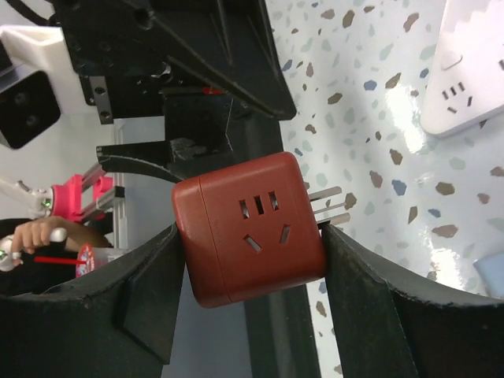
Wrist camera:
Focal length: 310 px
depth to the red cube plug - 5 in.
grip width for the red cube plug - 2 in.
